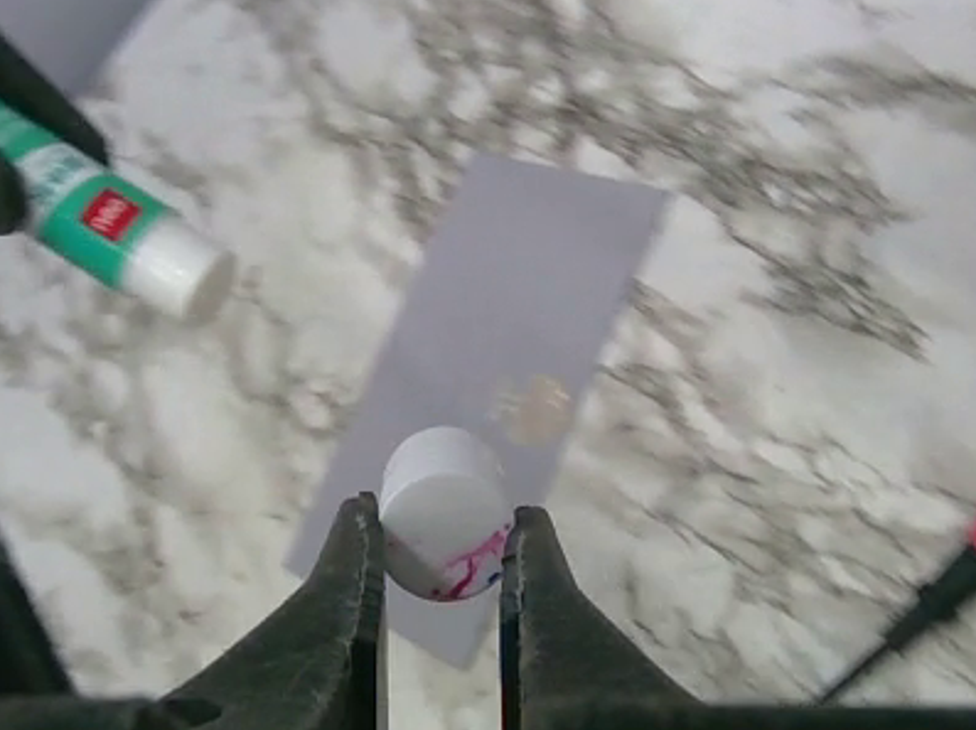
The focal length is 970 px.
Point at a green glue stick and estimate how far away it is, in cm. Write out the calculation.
Pixel: (94, 219)
Edges: (28, 223), (75, 148)
Apparent span = √((75 − 28)² + (223 − 148)²) = 89 px
Actual span ≈ 1.6 cm
Distance = focal length × actual span / apparent span = 970 × 1.6 / 89 = 17.4 cm
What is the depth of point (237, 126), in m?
0.571
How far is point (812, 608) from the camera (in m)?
0.339
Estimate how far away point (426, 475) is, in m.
0.130
